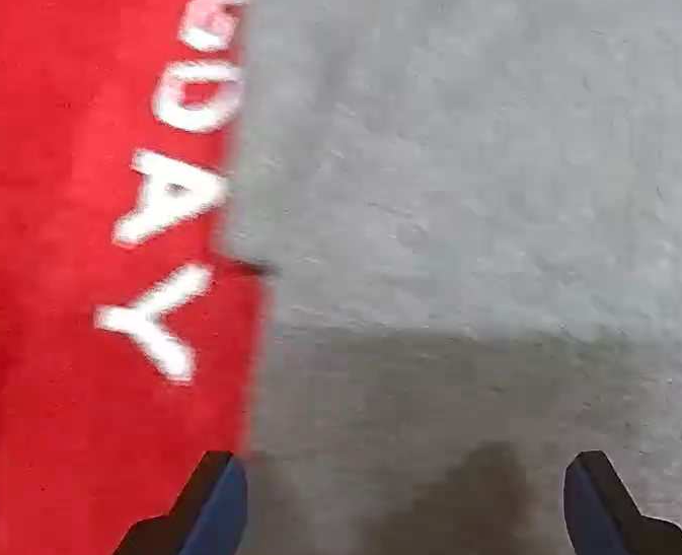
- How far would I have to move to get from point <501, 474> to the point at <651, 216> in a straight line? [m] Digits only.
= 0.076
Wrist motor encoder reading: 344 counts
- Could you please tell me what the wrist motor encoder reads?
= The wrist motor encoder reads 344 counts.
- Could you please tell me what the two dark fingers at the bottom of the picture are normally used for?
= They are normally used for grasping and holding objects.
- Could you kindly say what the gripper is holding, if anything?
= The gripper's fingers are apart, and it doesn't appear to be holding anything.
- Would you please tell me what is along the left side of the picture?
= It looks like a piece of red fabric with white lettering on it.
